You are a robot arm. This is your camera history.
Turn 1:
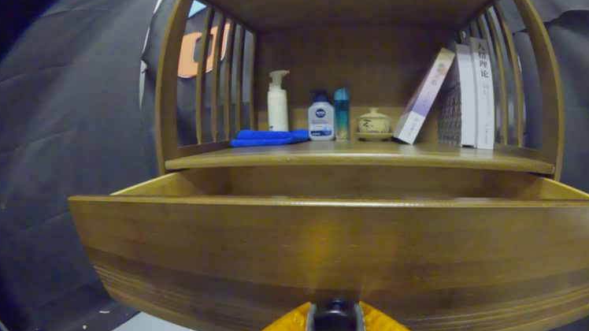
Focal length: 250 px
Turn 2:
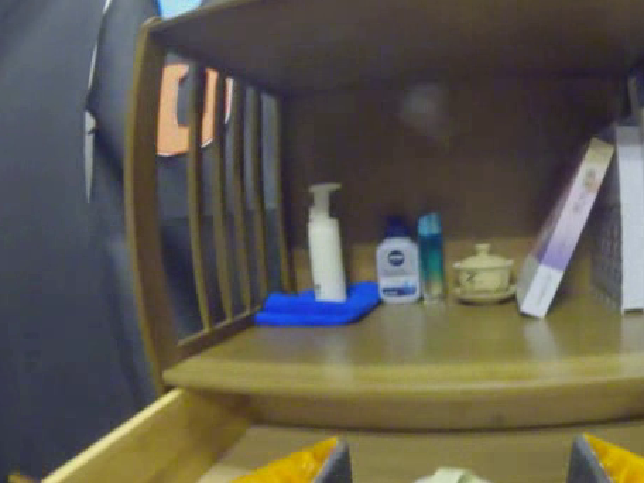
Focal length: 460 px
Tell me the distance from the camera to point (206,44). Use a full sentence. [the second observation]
The distance between the camera and point (206,44) comes out to 470 millimetres.
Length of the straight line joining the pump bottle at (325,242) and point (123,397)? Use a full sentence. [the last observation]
The pump bottle at (325,242) and point (123,397) sit about 971 millimetres from each other.
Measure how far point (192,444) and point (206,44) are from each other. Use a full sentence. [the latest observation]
In the real scene, point (192,444) and point (206,44) are separated by 479 millimetres, point to point.
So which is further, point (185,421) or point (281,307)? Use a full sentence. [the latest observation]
Looking at point (185,421) and point (281,307), the one further back is point (281,307).
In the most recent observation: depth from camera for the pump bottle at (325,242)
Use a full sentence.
Measured from the camera, the pump bottle at (325,242) is 628 millimetres away.
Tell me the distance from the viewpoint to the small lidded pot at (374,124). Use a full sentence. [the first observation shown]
The picture puts the small lidded pot at (374,124) at a depth of 516 millimetres.
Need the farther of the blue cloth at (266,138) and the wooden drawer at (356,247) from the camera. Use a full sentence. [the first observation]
Of the blue cloth at (266,138) and the wooden drawer at (356,247), the camera is farther from the blue cloth.
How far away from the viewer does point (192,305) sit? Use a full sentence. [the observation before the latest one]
From where the picture was taken, point (192,305) is about 161 millimetres away.
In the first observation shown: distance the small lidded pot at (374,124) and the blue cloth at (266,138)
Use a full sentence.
The distance of the small lidded pot at (374,124) from the blue cloth at (266,138) is about 227 millimetres.
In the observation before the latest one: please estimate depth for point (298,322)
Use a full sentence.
Point (298,322) sits 108 millimetres from the camera.
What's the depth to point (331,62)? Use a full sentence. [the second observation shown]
The range from the camera to point (331,62) is 554 millimetres.
